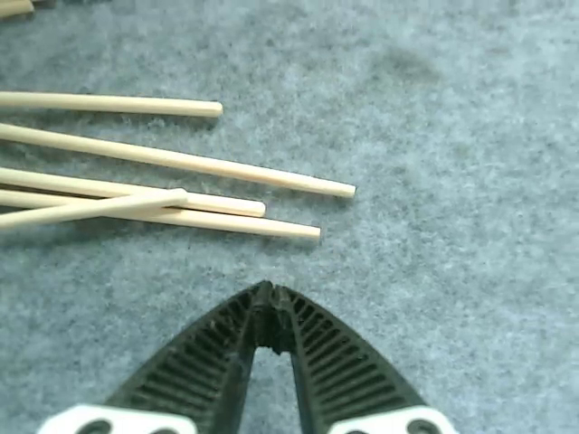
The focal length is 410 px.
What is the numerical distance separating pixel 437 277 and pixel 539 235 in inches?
1.64

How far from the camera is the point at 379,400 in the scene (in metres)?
0.082

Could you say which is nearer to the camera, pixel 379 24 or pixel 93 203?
pixel 93 203

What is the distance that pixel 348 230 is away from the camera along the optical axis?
15.1 cm

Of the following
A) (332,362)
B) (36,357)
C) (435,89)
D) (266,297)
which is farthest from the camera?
(435,89)

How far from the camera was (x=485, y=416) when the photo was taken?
0.136 m

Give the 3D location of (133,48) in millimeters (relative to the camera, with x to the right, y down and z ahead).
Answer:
(-68, -69, 166)

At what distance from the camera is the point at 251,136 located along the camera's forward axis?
159mm

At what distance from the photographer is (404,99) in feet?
0.534

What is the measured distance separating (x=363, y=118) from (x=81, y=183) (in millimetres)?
107

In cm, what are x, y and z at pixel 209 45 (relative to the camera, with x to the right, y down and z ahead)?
(-3.7, -7.0, 16.6)

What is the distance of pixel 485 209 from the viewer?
0.503ft

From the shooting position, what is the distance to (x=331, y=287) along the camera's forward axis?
0.147m

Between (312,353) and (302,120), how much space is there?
0.095 metres

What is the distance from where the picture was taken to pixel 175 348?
0.306 ft

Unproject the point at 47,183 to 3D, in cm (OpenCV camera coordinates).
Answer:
(-9.1, -1.2, 14.7)

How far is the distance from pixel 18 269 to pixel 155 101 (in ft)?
0.256

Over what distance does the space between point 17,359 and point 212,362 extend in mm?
92

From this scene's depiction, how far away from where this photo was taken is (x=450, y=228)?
152 mm

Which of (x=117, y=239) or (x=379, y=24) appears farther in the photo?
(x=379, y=24)

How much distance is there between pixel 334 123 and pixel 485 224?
69 millimetres

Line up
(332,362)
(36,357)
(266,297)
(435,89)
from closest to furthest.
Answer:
(332,362)
(266,297)
(36,357)
(435,89)

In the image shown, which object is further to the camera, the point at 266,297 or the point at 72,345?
the point at 72,345
